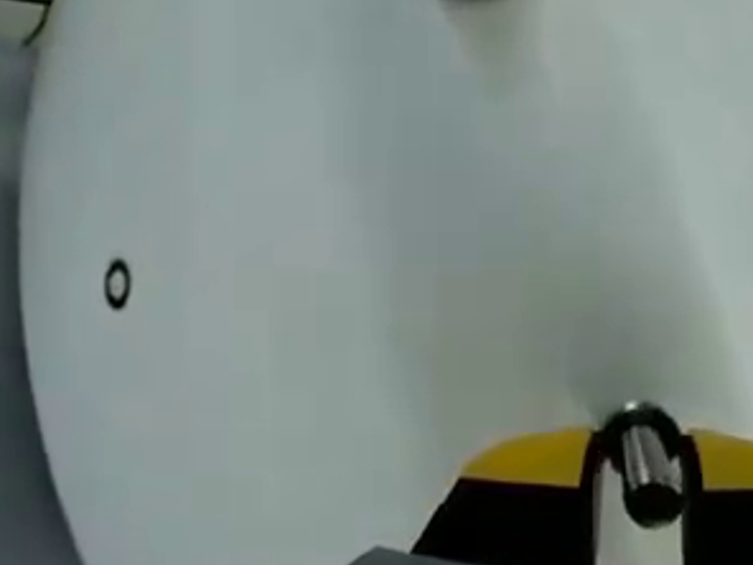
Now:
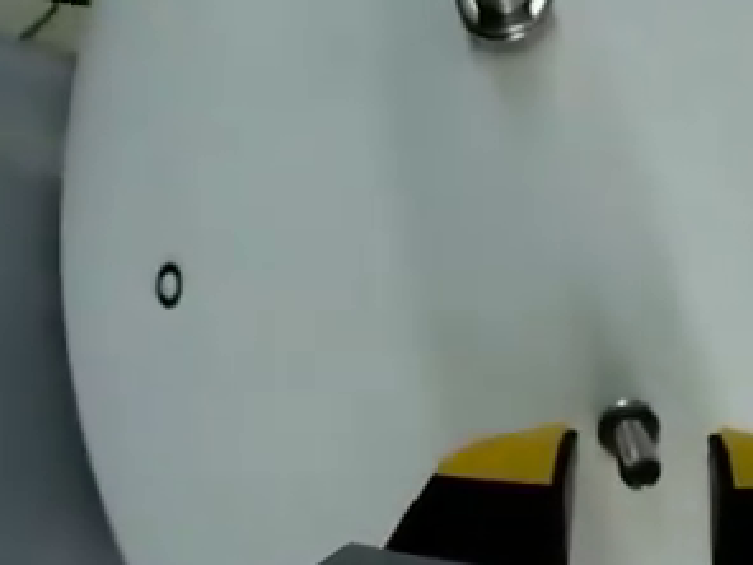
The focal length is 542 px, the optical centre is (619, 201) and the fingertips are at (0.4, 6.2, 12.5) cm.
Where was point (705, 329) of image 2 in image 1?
[728, 315]
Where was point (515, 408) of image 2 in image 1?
[509, 411]
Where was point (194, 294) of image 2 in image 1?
[147, 294]
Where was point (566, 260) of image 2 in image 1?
[555, 237]
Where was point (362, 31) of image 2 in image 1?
out of view
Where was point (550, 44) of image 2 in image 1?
out of view
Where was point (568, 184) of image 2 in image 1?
[556, 145]
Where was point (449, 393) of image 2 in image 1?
[424, 397]
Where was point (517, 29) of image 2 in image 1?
out of view
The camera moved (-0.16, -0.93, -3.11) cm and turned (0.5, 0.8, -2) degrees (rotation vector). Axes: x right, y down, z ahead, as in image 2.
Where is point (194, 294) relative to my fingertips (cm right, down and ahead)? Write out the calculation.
In image 1: (147, 294)
Lens distortion: too large to triangulate
Estimated depth ≈ 16.8 cm
Right of the camera ≈ -17.3 cm
Down from the camera ≈ 3.8 cm
Offset = (right, down, depth) - fingertips = (-17.3, 3.8, 16.8) - (0.4, 6.2, 12.5) = (-17.7, -2.4, 4.3) cm
Between the fingers? no
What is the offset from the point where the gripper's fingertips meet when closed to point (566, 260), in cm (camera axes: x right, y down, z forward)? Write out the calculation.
In image 1: (555, 237)
Lens distortion: small
With the camera's turn undone = (555, 237) rotated by (-0.5, -0.8, 2) degrees = (546, 239)
Parallax in y = 239 - 260 = -21 px
Pixels from centre = 239 - 201 = 38 px
Depth = (focal length · move down - pixels from centre · move ahead) / parallax = (542 · (-0.93) - 38 · (-3.11)) / (-21) = (-504.06 - (-118.18)) / (-21) = -385.88 / (-21) = 18.4 cm
Right of the camera = (x - centre x) · depth / focal length = (566 - 619) · 18.4 / 542 = -1.8 cm
Down from the camera = (y - centre y) · depth / focal length = (260 - 201) · 18.4 / 542 = 2.0 cm
Offset = (right, down, depth) - fingertips = (-1.8, 2.0, 18.4) - (0.4, 6.2, 12.5) = (-2.2, -4.2, 5.9) cm
Between the fingers? no
